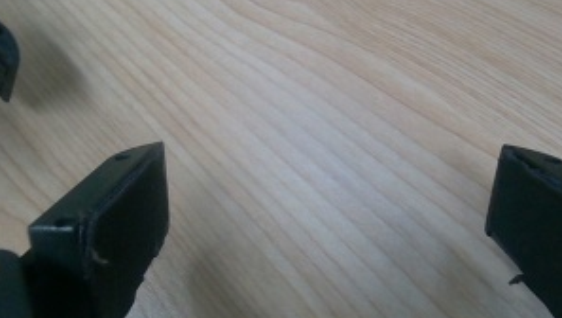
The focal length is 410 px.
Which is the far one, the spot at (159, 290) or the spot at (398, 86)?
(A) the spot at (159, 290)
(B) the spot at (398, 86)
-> (B)
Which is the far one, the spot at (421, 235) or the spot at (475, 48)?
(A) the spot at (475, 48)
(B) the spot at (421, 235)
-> (A)
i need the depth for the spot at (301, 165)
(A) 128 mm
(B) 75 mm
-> (A)
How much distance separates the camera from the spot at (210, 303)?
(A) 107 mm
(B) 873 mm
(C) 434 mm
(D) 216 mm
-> (A)
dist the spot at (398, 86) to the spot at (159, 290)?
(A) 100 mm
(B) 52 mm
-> (A)
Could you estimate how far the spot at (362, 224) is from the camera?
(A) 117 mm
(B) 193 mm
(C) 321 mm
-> (A)
